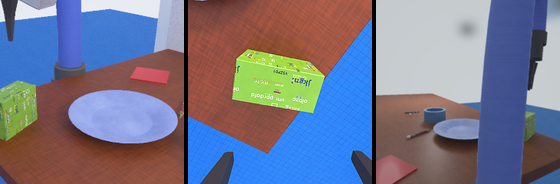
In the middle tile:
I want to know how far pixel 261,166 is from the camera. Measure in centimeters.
That's 131.2 cm.

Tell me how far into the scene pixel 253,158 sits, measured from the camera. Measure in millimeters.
I'd say 1279 mm.

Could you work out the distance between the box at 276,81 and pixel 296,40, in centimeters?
~8.6 cm

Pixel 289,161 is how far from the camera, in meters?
About 1.305 m from the camera.

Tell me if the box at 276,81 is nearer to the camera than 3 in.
No.

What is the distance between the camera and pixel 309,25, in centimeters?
Roughly 21.1 cm.

